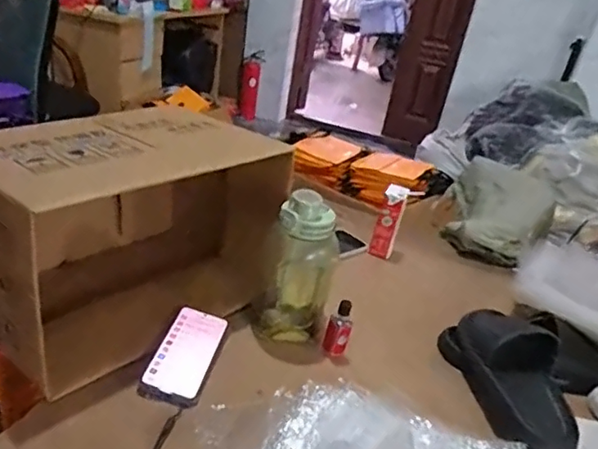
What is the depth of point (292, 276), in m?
0.74
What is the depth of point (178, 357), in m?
0.75
